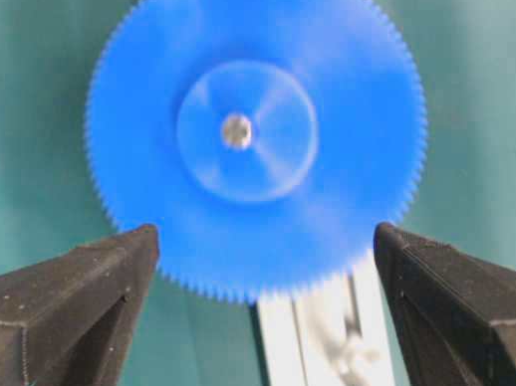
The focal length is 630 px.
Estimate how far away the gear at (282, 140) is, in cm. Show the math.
Physical size ≈ 15.3 cm
Endpoints: (87, 140), (424, 140)
Apparent size = 424 − 87 = 337 px
Depth = focal length × physical size / apparent size = 630 × 15.3 / 337 = 28.6 cm
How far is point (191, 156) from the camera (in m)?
0.279
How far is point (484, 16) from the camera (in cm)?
31.5
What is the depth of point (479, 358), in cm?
9.5
